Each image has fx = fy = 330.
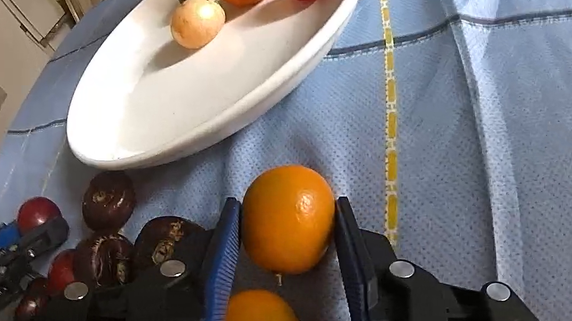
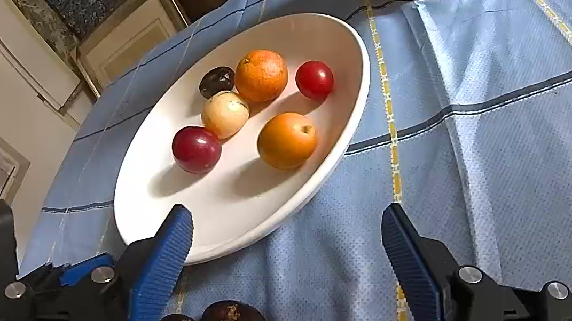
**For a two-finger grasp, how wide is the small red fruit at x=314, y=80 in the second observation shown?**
1.1 in

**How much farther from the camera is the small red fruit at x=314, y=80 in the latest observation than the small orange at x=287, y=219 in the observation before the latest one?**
5.4 in

